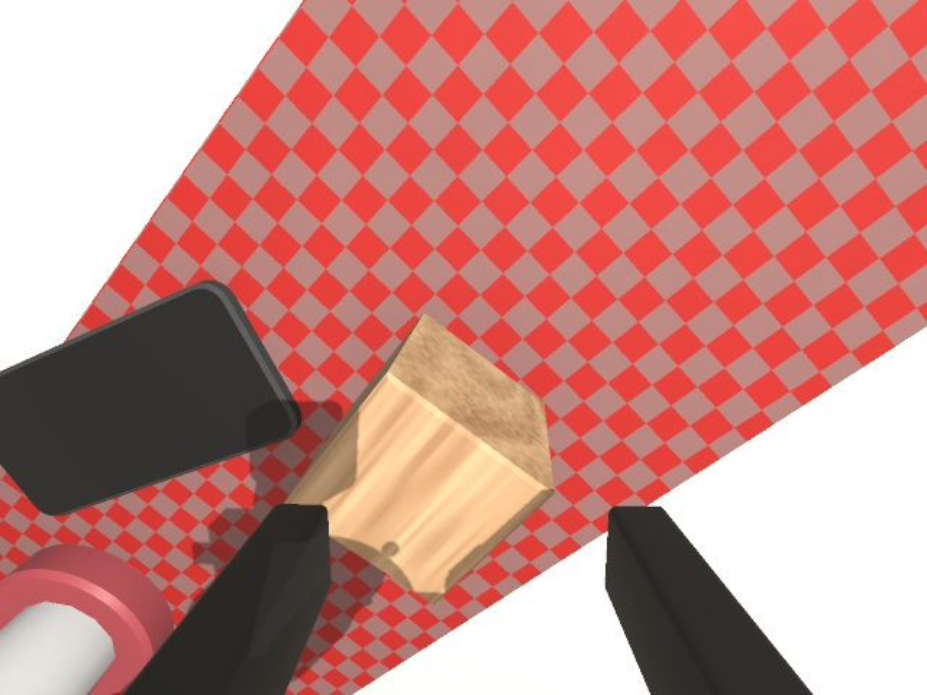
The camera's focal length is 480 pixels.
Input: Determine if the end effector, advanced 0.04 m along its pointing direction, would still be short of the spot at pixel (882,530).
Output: yes
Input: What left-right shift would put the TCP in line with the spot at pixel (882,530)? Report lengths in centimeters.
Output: right 17.6 cm
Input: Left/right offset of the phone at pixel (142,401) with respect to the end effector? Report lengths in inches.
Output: left 5.6 in
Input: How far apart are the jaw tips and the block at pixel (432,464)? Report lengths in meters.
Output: 0.035 m
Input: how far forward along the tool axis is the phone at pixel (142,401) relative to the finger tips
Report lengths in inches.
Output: 3.9 in
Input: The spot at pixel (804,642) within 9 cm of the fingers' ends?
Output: no
